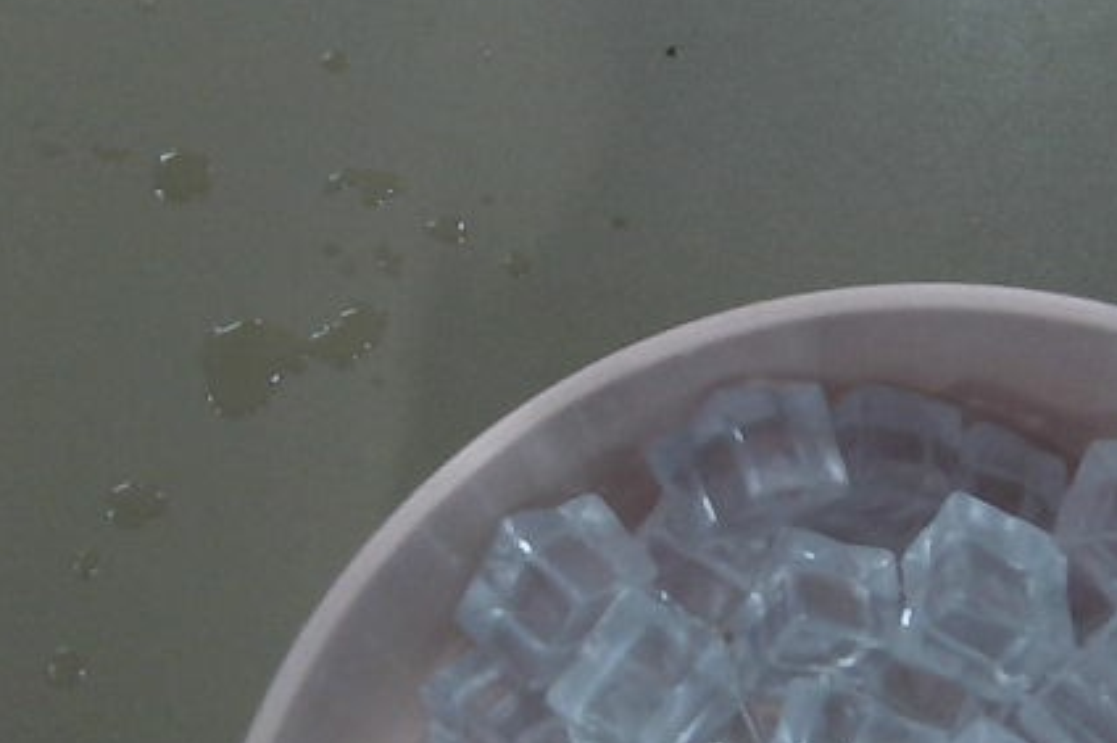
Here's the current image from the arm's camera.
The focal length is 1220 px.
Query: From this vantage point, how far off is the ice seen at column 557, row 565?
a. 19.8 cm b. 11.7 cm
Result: a.
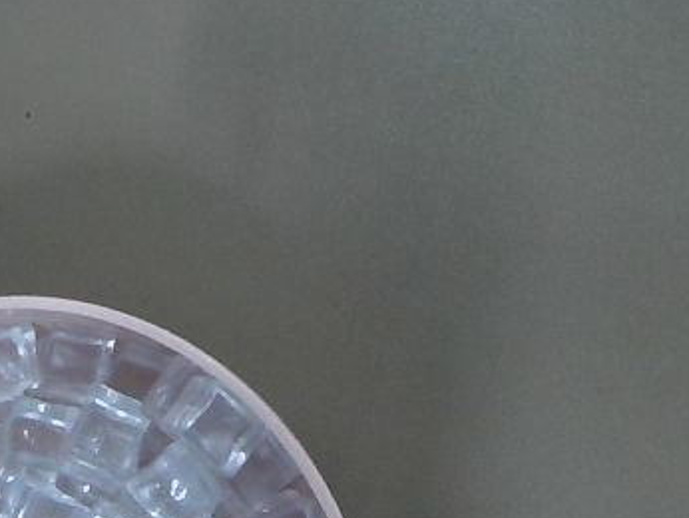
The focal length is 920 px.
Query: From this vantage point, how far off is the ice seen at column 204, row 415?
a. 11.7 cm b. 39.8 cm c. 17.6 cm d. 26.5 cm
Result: d.
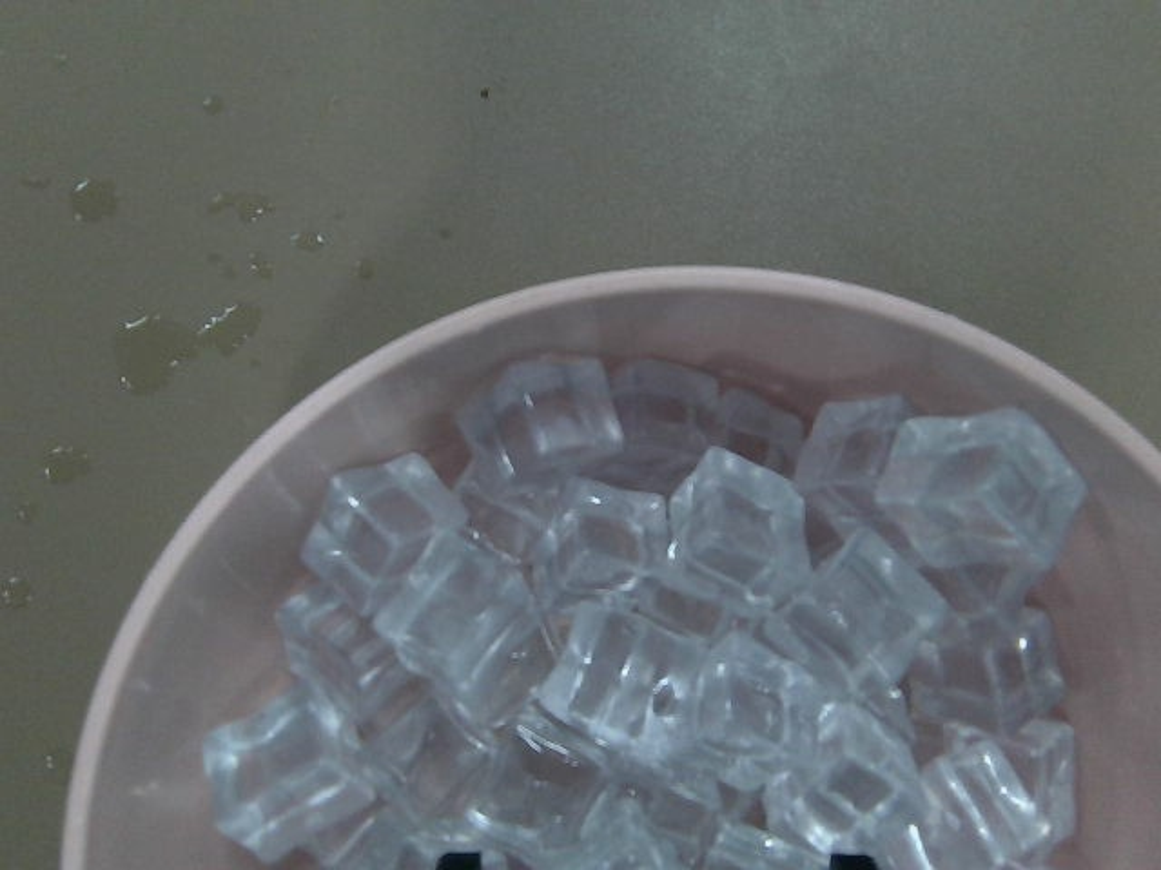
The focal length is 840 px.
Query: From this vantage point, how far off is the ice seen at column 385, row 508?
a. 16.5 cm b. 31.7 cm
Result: a.
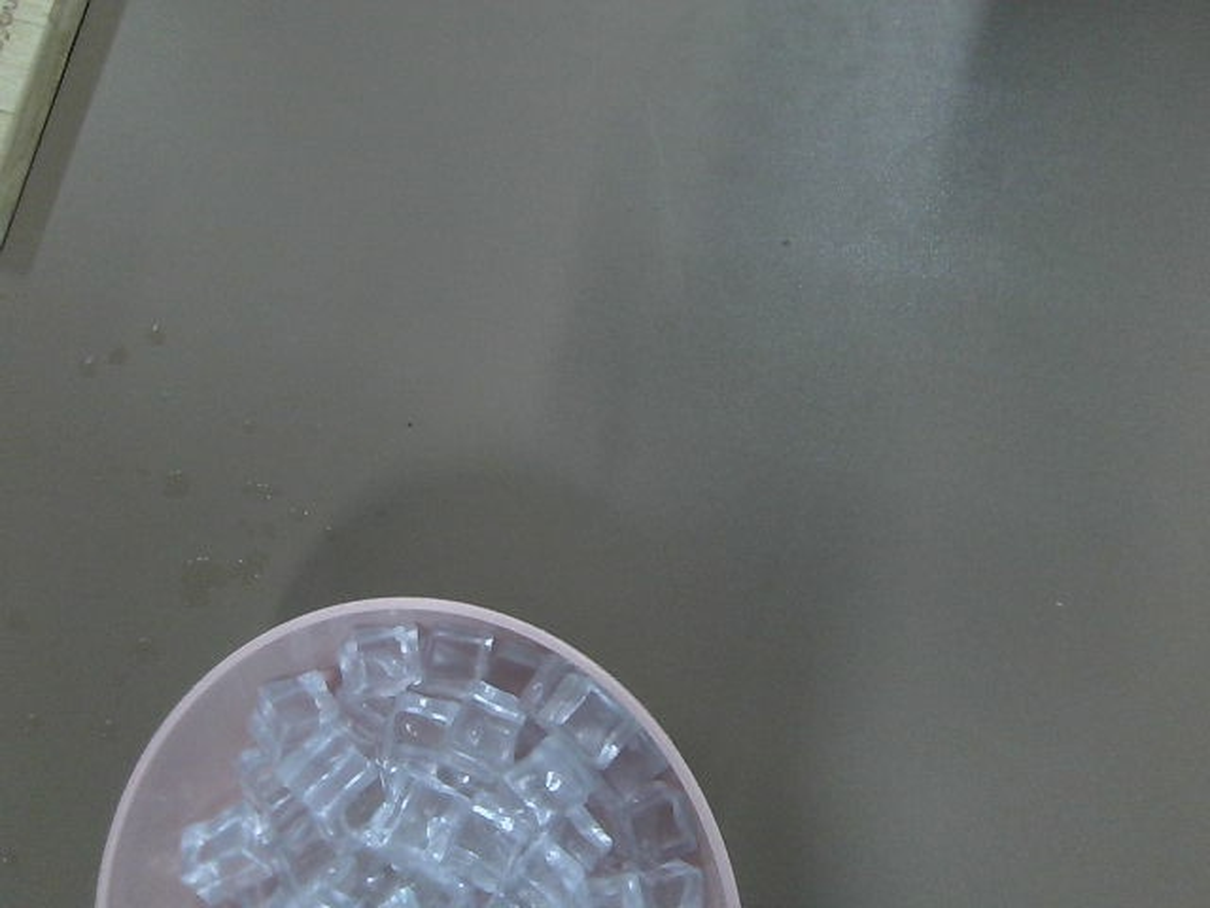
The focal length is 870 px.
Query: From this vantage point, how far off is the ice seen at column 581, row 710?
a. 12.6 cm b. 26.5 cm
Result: b.
